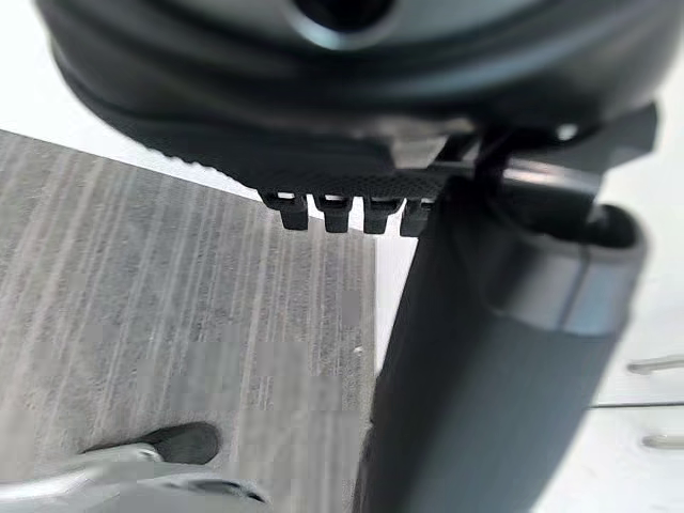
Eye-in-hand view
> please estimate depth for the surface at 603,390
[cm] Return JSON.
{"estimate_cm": 31.9}
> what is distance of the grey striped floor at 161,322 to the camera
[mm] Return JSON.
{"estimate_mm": 553}
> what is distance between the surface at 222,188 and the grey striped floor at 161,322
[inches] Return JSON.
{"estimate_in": 11.6}
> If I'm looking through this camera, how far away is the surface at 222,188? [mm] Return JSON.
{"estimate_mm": 676}
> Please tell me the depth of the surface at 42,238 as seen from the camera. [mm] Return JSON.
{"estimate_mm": 512}
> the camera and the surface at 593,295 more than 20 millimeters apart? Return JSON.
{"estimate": true}
